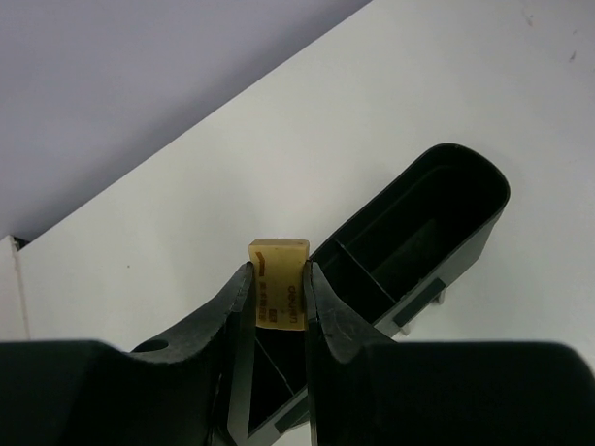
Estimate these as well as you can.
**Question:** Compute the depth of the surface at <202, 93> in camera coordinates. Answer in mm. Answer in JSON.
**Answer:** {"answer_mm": 419}

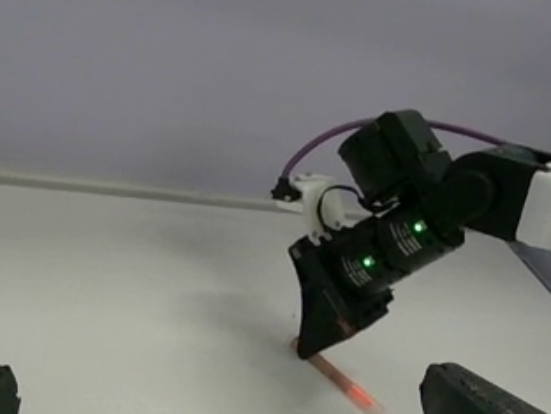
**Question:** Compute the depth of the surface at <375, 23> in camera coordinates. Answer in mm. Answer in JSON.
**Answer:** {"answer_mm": 824}

